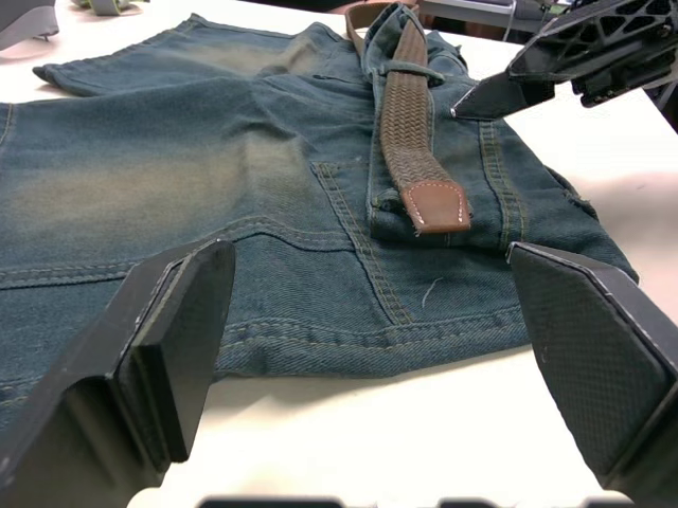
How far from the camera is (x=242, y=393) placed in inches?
6.26

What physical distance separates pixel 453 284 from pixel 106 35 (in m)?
0.523

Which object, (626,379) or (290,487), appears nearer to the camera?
(626,379)

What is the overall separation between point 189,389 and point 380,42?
0.354m

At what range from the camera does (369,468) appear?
0.144 meters

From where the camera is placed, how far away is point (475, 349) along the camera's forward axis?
0.593 feet

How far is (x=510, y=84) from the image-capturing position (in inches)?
9.97

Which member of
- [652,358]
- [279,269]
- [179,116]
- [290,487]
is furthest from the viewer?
[179,116]

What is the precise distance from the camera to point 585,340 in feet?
0.236

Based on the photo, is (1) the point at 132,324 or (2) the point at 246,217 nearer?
(1) the point at 132,324

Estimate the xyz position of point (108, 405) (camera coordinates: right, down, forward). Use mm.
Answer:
(-32, 21, 57)

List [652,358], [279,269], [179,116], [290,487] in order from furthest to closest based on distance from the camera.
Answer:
[179,116]
[279,269]
[290,487]
[652,358]

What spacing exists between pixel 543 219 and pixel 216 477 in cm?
20.5

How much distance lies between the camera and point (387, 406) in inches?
6.39

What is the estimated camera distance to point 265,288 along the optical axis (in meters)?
0.189

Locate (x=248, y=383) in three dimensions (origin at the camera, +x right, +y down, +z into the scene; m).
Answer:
(-0.035, 0.051, 0.162)

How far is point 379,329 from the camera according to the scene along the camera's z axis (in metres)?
0.178

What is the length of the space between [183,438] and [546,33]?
0.249 m

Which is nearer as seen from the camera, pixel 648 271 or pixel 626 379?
pixel 626 379

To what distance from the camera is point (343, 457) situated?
0.480ft

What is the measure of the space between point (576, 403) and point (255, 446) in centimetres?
11.0

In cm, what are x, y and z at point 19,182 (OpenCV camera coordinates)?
(-19.3, -4.2, 25.0)

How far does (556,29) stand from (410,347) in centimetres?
18.0
